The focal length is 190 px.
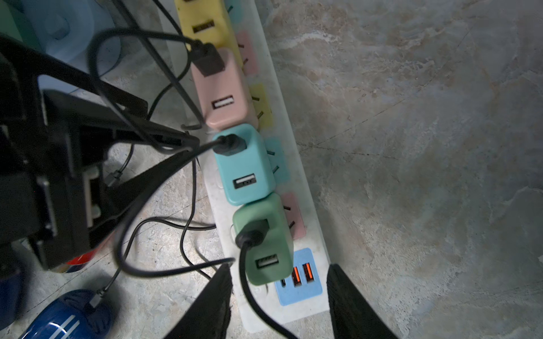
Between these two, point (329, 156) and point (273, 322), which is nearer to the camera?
point (273, 322)

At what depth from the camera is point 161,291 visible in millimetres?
178

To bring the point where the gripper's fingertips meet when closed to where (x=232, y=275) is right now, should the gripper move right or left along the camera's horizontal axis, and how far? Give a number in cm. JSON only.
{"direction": "left", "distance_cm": 3.4}

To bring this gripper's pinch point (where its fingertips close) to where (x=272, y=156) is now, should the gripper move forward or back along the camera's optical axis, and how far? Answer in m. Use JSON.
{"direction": "forward", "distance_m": 0.055}

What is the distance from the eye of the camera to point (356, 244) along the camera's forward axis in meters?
0.175

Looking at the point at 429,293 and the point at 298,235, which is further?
the point at 429,293

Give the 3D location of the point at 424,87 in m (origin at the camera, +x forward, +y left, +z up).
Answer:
(0.179, -0.139, 0.070)

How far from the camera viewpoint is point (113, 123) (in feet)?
0.283

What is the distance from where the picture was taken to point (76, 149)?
74mm

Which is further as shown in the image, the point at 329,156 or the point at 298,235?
the point at 329,156

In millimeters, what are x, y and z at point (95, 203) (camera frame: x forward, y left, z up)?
(95, 90, -17)

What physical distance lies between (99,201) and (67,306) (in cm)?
14.1

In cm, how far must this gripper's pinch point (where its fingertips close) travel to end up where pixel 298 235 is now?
5.5

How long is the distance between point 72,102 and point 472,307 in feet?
1.004

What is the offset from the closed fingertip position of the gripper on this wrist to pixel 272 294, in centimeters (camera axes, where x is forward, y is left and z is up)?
(5.2, 0.3, -4.1)

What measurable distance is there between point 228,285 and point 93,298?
0.530 ft

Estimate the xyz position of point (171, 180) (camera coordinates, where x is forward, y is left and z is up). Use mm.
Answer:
(178, 98, -11)

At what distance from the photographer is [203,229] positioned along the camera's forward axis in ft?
0.567

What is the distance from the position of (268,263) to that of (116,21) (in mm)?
249

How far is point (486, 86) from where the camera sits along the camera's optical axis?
17.7 cm

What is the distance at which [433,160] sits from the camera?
176 mm

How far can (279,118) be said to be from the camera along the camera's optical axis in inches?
5.93

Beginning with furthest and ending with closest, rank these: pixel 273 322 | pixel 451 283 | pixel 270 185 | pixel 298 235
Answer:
pixel 451 283, pixel 298 235, pixel 270 185, pixel 273 322

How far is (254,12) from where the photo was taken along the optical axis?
0.504 ft

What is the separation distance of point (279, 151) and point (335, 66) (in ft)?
0.328

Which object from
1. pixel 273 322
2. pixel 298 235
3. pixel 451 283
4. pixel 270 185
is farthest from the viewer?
pixel 451 283

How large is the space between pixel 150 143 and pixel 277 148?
84 mm
